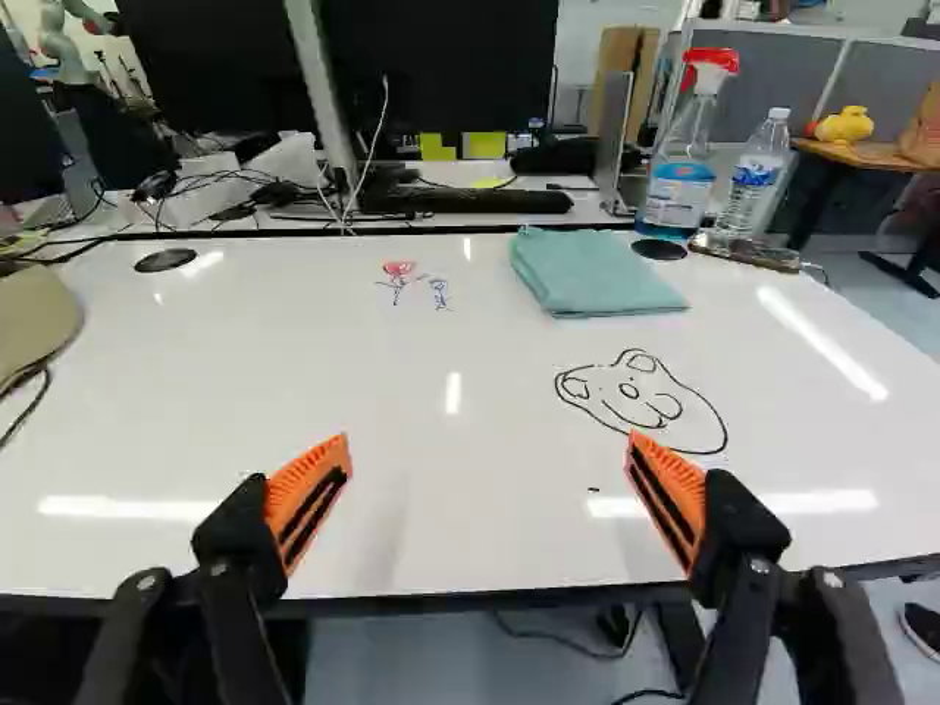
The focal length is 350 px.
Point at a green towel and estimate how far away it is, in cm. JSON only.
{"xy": [582, 272], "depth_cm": 50.1}
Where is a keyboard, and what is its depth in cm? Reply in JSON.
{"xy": [397, 199], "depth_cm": 71.9}
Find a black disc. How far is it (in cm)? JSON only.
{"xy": [171, 257], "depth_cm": 55.7}
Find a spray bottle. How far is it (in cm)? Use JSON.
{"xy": [680, 172], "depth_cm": 57.2}
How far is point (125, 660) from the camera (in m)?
0.081
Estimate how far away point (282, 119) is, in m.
0.586
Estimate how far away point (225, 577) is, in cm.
10.1
